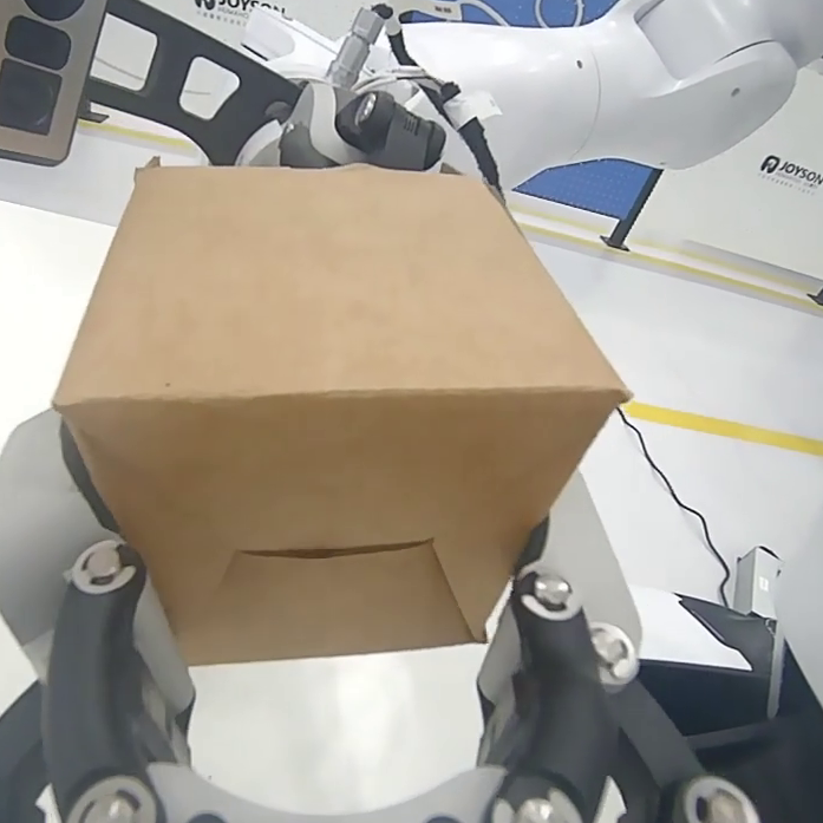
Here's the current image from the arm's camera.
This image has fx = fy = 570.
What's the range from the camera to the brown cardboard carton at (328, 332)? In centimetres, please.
9 centimetres.

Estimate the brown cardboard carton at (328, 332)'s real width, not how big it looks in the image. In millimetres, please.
79 millimetres.

